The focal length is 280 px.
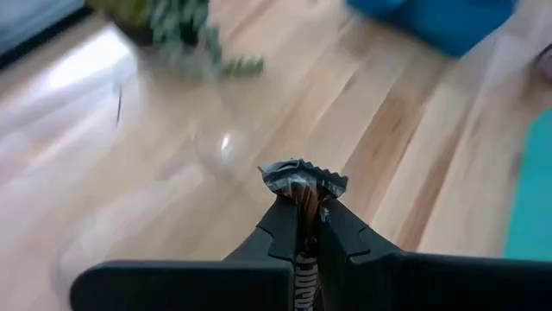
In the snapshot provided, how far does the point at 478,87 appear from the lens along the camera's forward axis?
326mm

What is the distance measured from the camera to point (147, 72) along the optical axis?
0.284 m

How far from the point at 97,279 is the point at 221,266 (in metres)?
0.015

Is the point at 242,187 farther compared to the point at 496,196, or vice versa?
the point at 496,196

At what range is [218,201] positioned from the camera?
235 mm

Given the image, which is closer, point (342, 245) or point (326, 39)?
point (342, 245)

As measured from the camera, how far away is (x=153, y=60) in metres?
0.292

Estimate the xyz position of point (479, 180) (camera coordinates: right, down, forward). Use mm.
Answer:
(198, 22, 272)

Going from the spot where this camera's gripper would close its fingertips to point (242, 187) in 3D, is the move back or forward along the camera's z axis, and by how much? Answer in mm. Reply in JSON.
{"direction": "forward", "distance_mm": 134}

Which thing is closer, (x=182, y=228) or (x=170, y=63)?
(x=182, y=228)

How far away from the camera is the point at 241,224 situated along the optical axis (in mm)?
229

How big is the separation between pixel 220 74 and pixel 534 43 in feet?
1.372

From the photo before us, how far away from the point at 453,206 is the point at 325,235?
236 mm

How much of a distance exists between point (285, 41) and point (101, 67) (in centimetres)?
19.7

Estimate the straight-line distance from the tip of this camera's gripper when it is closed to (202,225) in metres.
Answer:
0.141

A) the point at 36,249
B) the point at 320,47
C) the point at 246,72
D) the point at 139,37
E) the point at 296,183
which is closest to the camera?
the point at 296,183

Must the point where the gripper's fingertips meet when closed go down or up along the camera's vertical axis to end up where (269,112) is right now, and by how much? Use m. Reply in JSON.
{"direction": "up", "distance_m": 0.064}

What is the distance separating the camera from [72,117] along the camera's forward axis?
254 millimetres

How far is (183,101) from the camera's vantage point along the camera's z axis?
27.4 centimetres

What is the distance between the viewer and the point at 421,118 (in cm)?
29.7

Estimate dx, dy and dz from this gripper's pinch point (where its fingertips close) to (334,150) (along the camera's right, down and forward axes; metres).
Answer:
(0.044, -0.026, 0.159)

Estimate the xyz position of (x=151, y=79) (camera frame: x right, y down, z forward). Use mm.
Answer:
(-128, -80, 281)

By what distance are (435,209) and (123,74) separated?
0.328 meters

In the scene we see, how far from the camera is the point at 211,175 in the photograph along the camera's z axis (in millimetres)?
245

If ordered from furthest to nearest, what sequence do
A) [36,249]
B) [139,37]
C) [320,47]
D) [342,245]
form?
[320,47]
[139,37]
[36,249]
[342,245]

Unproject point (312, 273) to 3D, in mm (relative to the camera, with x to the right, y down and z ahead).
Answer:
(12, 38, 92)

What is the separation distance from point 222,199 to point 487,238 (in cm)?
23.7
